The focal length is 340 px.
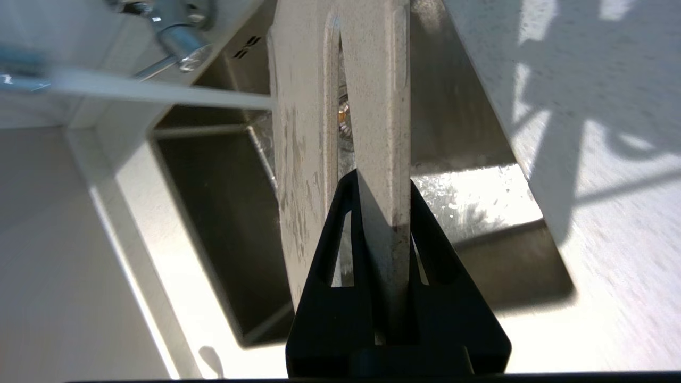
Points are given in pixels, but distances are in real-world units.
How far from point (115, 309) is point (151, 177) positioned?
0.251 meters

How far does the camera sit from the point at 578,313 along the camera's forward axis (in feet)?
0.890

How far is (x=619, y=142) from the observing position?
0.767 ft

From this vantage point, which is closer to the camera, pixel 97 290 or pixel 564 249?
pixel 564 249

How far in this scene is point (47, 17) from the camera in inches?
16.29

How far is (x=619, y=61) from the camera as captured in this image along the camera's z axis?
0.226 metres

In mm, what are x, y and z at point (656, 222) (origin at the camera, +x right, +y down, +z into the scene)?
(217, 21, 232)

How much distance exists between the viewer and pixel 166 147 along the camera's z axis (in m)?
0.610

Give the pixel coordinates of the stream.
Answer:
(159, 93)

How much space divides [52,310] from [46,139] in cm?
31.5

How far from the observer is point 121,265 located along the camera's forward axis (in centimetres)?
65.5

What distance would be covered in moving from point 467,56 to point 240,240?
0.509 m

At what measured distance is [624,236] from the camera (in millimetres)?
243

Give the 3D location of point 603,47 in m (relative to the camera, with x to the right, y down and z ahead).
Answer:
(0.179, -0.098, 0.229)

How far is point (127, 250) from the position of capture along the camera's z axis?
25.63 inches

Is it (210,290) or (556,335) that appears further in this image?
(210,290)

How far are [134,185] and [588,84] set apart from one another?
0.709 meters

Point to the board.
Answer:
(300, 133)
